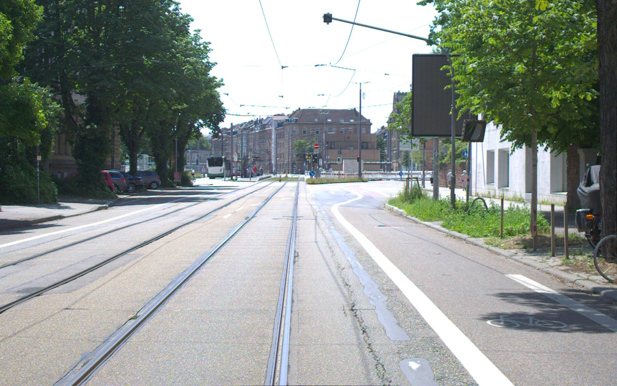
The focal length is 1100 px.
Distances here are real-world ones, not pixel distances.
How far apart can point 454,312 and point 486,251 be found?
31.0ft

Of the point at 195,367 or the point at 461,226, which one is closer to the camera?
the point at 195,367

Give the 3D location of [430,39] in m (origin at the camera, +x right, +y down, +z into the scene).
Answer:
(3.92, -4.70, 34.76)

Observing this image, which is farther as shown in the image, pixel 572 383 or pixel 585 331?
pixel 585 331

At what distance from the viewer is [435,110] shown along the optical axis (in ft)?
135

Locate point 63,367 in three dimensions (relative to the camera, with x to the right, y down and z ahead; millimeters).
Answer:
(-1902, 1390, 8624)

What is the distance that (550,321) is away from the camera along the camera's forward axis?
11.6 m

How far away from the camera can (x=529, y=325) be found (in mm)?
11233

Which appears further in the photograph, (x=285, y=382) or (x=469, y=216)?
(x=469, y=216)

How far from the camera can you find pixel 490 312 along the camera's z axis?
12157 millimetres

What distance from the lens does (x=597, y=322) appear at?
457 inches

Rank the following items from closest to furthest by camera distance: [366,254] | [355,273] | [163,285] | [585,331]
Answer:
[585,331] < [163,285] < [355,273] < [366,254]

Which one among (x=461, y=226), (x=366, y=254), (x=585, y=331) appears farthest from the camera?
(x=461, y=226)

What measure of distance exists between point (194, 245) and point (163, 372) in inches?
549

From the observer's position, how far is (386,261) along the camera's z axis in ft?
61.5

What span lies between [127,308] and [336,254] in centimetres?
838

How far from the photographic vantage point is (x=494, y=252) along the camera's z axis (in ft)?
72.1

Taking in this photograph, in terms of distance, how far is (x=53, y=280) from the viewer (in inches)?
605

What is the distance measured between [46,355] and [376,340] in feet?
9.72

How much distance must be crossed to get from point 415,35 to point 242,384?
91.2 feet

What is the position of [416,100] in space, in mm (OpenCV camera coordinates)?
(4848, -3856, 48427)

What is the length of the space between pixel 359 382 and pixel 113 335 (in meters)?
3.23

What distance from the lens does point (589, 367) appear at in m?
8.98
